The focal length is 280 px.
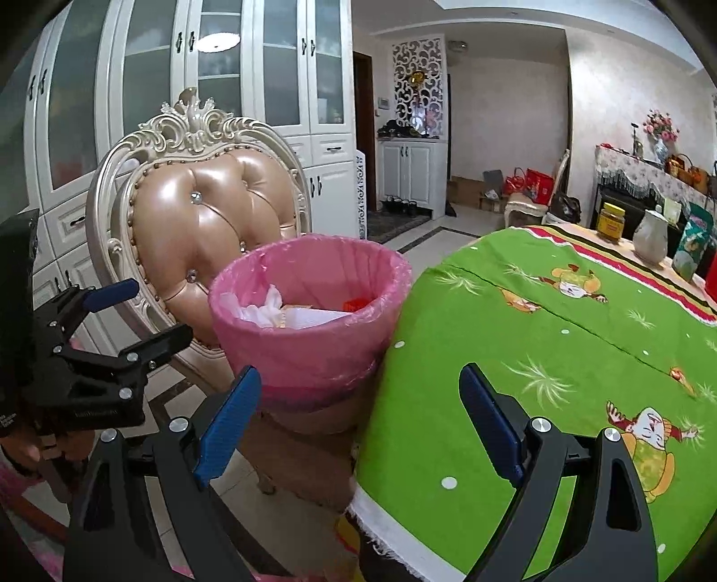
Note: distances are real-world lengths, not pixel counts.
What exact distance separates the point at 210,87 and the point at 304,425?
1.456 m

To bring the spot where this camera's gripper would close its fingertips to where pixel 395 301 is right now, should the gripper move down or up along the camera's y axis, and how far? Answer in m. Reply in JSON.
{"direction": "up", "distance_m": 0.031}

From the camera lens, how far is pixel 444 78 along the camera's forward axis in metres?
2.410

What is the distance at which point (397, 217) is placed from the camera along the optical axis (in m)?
3.209

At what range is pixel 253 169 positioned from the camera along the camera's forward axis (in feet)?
1.638

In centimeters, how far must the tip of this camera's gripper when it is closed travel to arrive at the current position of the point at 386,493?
9.4

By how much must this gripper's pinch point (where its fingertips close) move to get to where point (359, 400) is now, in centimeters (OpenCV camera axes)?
(-0.2, 8.3, 17.0)

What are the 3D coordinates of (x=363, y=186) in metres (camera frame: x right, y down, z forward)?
(0.023, -0.874, 2.086)

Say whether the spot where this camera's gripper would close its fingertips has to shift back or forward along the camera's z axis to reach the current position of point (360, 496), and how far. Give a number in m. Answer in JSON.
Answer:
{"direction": "forward", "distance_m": 0.020}

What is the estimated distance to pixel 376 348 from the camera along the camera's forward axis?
275mm

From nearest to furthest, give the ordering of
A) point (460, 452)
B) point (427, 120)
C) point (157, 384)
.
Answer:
1. point (460, 452)
2. point (157, 384)
3. point (427, 120)

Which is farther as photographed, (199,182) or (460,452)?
(199,182)

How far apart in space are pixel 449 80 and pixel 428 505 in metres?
4.610

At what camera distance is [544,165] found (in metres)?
2.769

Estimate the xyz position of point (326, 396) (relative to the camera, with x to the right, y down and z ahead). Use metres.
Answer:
(-0.035, 0.103, 0.266)

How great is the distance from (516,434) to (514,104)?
4178 millimetres

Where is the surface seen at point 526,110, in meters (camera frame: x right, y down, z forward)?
(2.199, -2.467, 2.548)

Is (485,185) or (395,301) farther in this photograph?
(485,185)

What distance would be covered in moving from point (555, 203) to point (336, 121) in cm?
199.5

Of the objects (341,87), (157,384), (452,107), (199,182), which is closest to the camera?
(199,182)

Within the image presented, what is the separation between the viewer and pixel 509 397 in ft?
0.279

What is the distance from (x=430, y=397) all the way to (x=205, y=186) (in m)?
0.464

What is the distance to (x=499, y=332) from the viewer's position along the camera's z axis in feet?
0.899

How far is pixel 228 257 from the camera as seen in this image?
43.7 centimetres

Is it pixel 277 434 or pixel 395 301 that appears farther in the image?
pixel 277 434

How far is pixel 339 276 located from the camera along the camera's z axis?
444 millimetres

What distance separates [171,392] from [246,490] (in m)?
0.660
